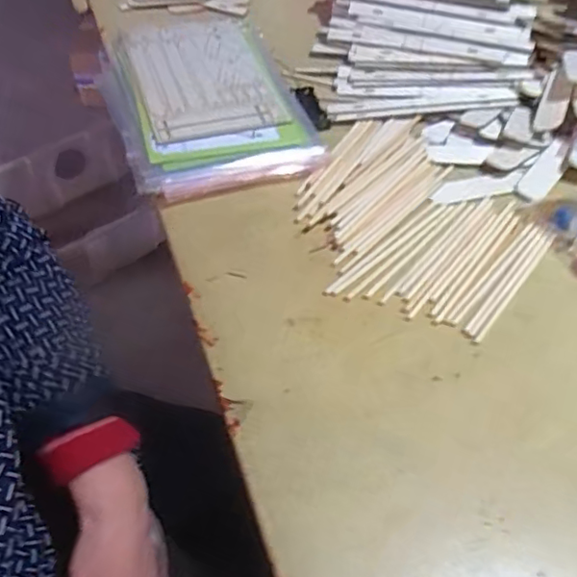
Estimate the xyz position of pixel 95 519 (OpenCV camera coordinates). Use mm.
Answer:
(-127, 152, 383)

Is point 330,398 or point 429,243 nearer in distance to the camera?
point 330,398

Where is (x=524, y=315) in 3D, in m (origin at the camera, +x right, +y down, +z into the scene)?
(0.185, 0.021, 0.456)

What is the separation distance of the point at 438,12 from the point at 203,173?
1.179ft

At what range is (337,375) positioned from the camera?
41.4 centimetres

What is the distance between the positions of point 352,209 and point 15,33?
1711 millimetres

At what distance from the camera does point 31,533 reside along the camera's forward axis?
1.379 ft

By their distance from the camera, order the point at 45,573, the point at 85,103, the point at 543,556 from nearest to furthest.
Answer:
the point at 543,556 < the point at 45,573 < the point at 85,103

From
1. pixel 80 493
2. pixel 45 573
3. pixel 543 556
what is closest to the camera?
pixel 543 556

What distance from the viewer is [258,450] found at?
378 mm

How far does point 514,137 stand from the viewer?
57.1 cm

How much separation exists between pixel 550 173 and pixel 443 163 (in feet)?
0.325

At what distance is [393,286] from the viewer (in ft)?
1.521

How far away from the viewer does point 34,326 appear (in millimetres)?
406

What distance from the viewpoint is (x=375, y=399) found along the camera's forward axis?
0.403m

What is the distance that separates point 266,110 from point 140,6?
29.9 centimetres

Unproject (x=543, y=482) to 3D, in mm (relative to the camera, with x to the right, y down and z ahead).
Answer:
(162, 123, 369)

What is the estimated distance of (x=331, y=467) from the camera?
37.3 cm

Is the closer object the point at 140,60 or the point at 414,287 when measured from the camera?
the point at 414,287

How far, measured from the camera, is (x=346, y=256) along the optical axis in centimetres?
48.4

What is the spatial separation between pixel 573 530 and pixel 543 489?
0.027 metres

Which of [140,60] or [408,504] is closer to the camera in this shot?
[408,504]

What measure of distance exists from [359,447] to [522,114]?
0.400 meters
